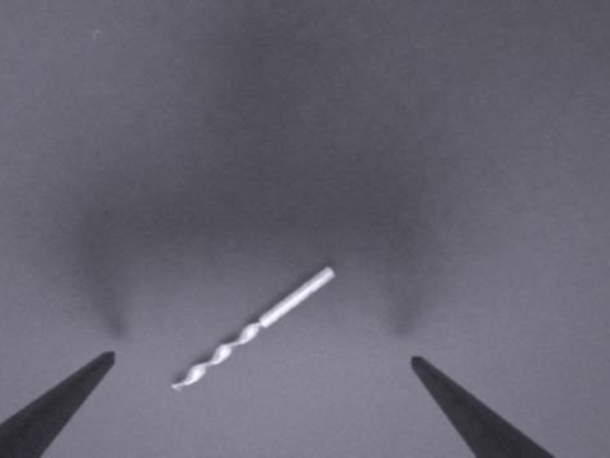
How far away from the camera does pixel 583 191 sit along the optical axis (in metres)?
0.171

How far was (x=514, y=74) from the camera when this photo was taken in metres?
0.163

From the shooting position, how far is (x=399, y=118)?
0.159 m

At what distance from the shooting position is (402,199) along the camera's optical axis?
0.534ft

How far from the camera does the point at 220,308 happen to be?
15.9cm

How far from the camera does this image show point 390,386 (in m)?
0.171

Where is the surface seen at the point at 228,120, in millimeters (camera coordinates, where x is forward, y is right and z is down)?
(151, -29, -41)

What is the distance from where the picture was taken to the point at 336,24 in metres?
0.152

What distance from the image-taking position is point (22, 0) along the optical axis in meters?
0.138

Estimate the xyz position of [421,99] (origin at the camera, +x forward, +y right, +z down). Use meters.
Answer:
(0.159, 0.044, -0.049)

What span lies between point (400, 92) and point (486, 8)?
4.4 cm

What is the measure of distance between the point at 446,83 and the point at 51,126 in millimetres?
148

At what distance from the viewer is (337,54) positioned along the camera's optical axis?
15.4cm

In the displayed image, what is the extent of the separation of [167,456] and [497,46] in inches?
8.12

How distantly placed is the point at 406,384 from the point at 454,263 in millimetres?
53

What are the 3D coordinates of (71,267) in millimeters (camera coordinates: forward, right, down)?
(150, -89, 15)
